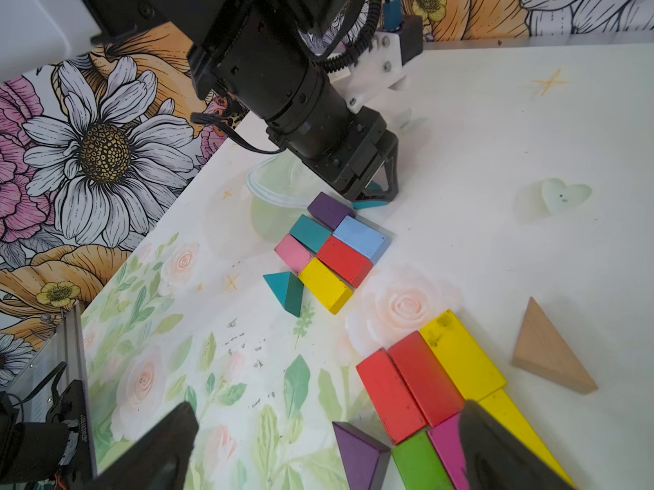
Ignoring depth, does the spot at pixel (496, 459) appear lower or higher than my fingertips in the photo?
lower
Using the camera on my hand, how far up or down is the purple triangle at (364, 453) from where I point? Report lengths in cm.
11.1 cm down
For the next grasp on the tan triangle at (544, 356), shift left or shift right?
right
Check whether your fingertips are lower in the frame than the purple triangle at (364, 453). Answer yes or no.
no
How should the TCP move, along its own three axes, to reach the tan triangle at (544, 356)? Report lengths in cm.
13.3 cm right, 3.9 cm down and 6.4 cm forward
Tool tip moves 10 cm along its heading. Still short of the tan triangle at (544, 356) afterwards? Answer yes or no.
no
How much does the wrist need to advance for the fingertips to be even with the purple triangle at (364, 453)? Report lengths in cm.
5.1 cm
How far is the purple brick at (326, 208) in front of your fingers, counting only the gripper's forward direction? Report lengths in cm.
25.7 cm
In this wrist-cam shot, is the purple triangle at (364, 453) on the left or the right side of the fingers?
right
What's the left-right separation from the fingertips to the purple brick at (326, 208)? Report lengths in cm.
0.2 cm left
